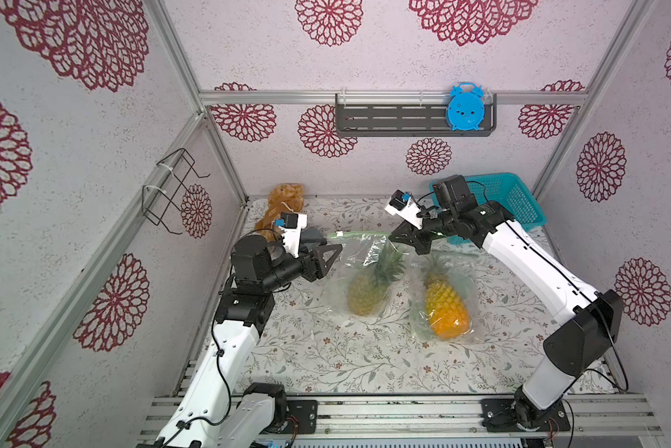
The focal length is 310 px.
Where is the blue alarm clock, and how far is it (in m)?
(465, 109), 0.902 m
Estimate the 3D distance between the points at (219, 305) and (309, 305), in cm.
41.7
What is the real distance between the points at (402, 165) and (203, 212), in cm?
71.1
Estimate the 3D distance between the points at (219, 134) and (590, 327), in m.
1.126
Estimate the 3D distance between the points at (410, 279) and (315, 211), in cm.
45.7
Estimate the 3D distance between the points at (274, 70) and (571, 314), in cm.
93.4
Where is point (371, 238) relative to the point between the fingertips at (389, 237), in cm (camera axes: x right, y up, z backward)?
-4.4, -0.1, 1.5
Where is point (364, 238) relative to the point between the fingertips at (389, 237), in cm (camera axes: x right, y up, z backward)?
-5.9, 0.0, 2.3
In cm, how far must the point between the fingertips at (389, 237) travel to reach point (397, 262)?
8.3
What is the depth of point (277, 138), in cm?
107.5
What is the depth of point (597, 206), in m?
0.950
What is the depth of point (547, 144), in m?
1.108
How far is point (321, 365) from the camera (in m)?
0.837
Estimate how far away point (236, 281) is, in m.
0.564
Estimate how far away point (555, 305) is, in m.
0.476
